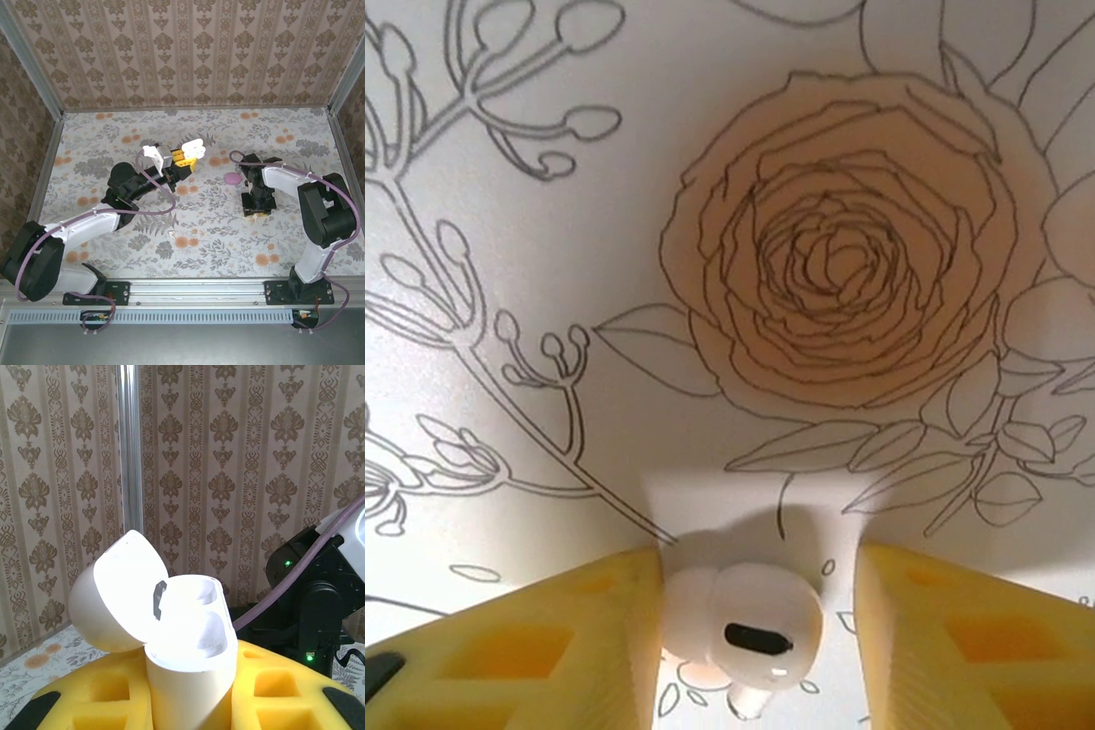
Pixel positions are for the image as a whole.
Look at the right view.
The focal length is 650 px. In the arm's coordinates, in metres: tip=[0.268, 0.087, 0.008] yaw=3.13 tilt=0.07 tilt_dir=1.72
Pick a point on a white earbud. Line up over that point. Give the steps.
White earbud: at (731, 604)
Going straight down, the gripper lands at: (759, 577)
Error right in the image ≈ -0.004 m
Error up in the image ≈ 0.001 m
Image right, in the arm's axes = (cos(yaw), sin(yaw)) = (cos(3.13), sin(3.13)) = (-1.000, 0.012)
Image up, in the arm's axes = (-sin(yaw), cos(yaw)) = (-0.012, -1.000)
Move = error right × image right + error up × image up = -0.004 × (-1.000, 0.012) + 0.001 × (-0.012, -1.000) = (0.004, -0.001) m
Goal = tip + move = (0.268, 0.087) + (0.004, -0.001) = (0.272, 0.086) m
Distance to move = √(0.004² + (-0.001)²) = 0.004 m
Already lined up (within 0.02 m)? 0.004 < 0.02, so yes
